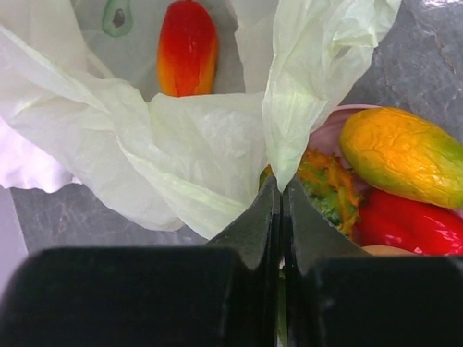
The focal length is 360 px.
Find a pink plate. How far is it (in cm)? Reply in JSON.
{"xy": [323, 139], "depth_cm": 33.1}
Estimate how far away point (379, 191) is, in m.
0.300
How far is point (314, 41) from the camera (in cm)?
14.1
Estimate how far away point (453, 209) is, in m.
0.263
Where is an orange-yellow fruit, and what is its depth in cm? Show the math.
Location: (188, 39)
Edges: (158, 47), (217, 47)
Span in pixels = 217 - 158 = 59 px
Real span ~ 5.5 cm
Depth = focal length * real span / span in pixels = 360 * 5.5 / 59 = 33.6 cm
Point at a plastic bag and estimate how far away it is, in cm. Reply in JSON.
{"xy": [334, 25], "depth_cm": 14.1}
